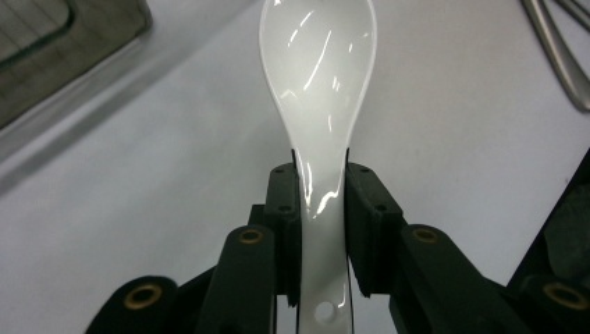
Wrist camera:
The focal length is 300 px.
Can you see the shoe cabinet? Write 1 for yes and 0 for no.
0
